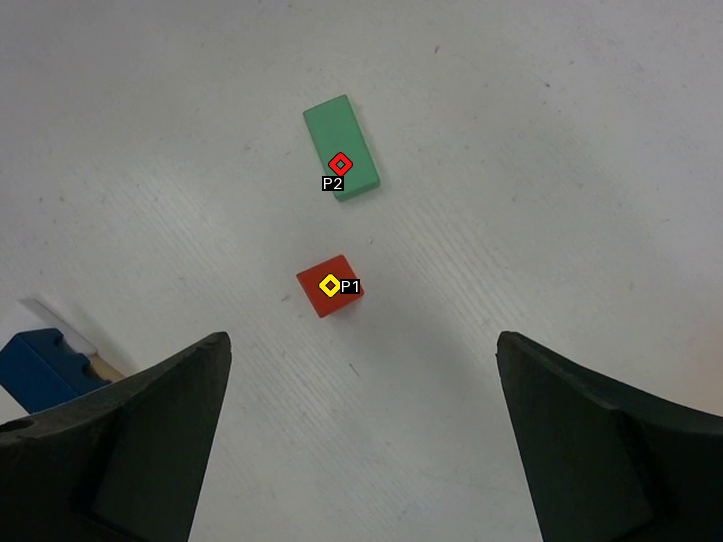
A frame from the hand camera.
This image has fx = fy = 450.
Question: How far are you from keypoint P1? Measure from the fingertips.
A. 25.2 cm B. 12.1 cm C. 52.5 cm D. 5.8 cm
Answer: B

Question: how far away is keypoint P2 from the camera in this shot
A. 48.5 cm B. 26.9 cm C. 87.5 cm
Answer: B

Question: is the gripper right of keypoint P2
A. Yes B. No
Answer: A

